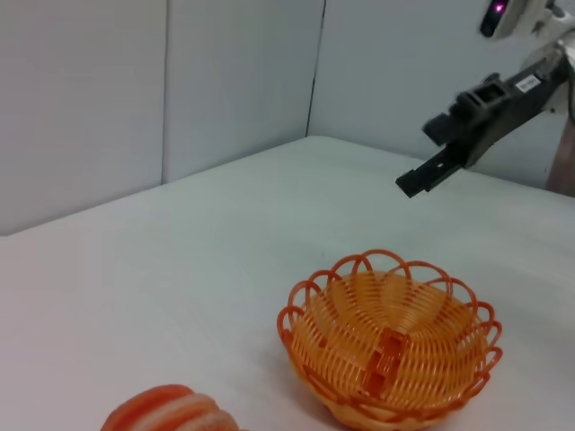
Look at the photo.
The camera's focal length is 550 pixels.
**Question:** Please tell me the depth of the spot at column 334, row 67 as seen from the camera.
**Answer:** 34.2 in

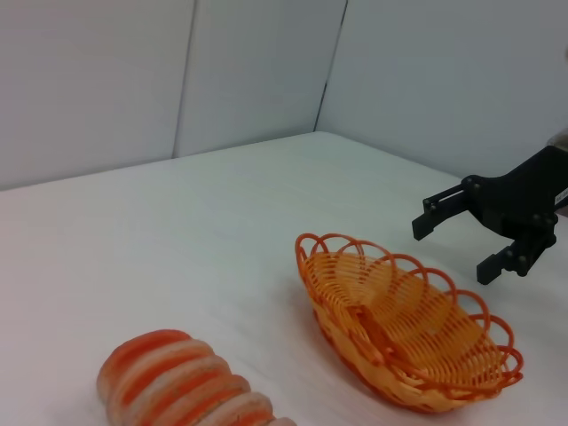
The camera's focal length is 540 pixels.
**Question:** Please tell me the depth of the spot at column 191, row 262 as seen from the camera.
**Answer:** 17.0 in

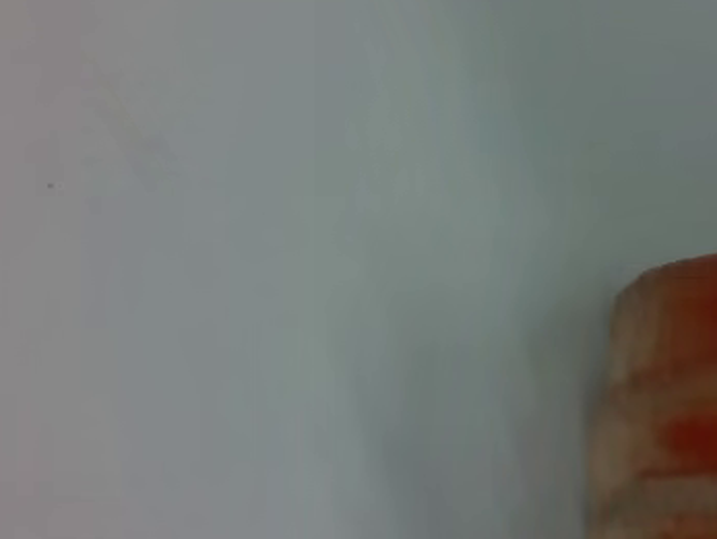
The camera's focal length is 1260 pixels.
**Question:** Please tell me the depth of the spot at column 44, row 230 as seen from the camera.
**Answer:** 8.5 in

